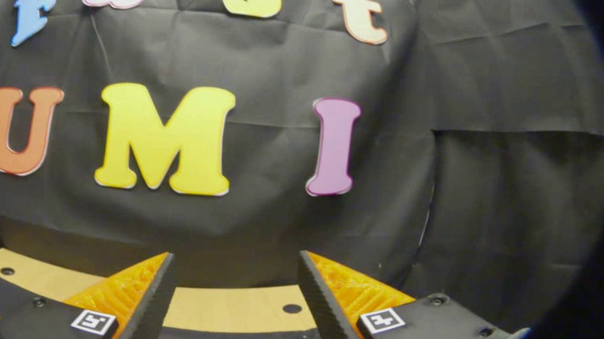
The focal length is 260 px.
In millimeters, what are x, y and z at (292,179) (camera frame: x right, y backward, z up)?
(-25, -725, -33)

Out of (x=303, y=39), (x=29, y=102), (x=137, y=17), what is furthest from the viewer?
(x=303, y=39)

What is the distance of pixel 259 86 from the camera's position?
665mm

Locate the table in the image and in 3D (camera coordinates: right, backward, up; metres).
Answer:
[218, 309], at (-0.179, -0.531, -0.403)

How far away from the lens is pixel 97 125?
485 millimetres

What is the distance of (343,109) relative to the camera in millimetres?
782

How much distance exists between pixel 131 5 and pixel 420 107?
107.0cm

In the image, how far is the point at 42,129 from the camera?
1.300 feet

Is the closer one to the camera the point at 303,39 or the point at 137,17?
the point at 137,17

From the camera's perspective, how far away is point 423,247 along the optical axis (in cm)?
91.8

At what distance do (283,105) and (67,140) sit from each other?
23.93 inches

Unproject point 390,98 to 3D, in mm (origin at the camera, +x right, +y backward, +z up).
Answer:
(339, -875, 283)

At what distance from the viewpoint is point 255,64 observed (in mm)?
655

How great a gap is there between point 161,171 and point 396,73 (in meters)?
0.881

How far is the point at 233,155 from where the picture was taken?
0.649 m

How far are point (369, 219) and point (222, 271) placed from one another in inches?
20.45

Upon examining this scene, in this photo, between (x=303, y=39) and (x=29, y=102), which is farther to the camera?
(x=303, y=39)

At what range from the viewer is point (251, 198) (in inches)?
26.60
